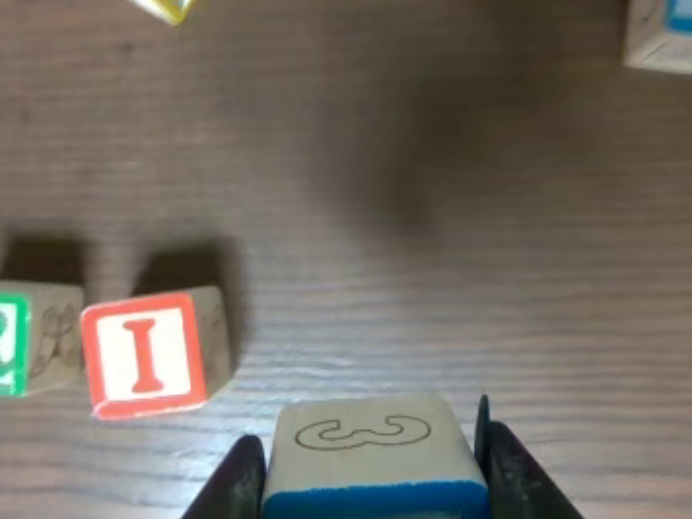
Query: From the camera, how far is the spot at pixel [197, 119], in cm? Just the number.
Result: 19.5
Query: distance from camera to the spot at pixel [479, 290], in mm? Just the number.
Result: 189
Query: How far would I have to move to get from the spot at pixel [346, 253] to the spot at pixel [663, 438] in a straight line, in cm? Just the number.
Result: 11.0
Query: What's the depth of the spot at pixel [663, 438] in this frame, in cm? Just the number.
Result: 18.6
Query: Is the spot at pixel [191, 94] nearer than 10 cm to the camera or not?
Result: No.
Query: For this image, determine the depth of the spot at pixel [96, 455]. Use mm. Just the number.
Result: 200
